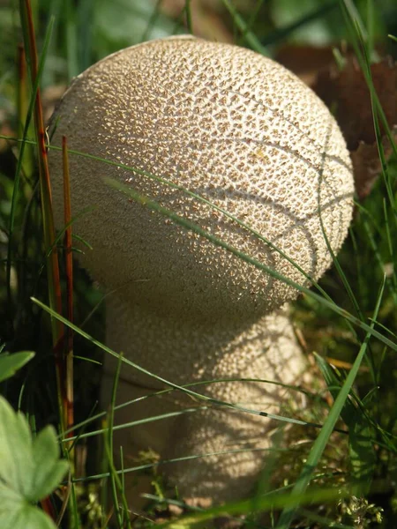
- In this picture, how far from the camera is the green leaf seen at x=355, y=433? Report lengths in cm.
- Roughly 20 cm.
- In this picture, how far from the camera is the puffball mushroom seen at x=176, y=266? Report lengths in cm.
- Roughly 19 cm.
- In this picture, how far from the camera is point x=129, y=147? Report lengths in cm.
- Roughly 19 cm.
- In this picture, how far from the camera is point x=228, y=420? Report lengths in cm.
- Roughly 23 cm.
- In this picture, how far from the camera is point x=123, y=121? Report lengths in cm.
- Roughly 19 cm.
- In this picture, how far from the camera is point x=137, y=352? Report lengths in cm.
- Roughly 22 cm.
